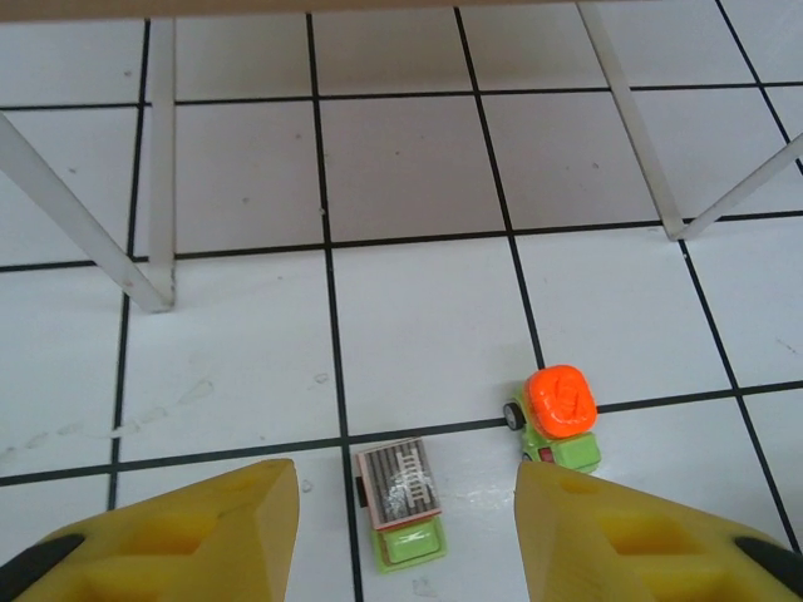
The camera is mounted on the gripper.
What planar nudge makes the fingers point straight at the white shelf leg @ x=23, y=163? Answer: Left: 10.8 centimeters and up: 4.6 centimeters
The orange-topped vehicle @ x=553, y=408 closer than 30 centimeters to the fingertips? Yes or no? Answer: Yes
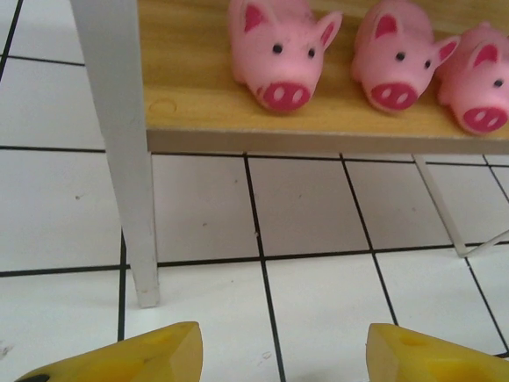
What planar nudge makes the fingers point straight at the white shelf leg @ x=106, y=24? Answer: Left: 3.6 centimeters and up: 7.6 centimeters
